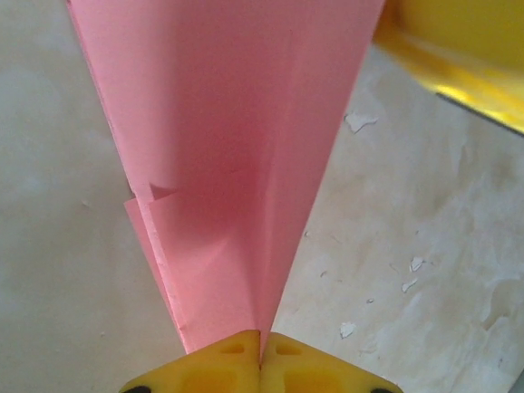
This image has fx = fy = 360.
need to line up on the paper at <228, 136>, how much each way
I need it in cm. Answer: Left by 0.9 cm, then up by 5.0 cm
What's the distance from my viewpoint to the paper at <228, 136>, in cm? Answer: ~9.7 cm
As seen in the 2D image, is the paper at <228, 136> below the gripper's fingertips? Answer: No
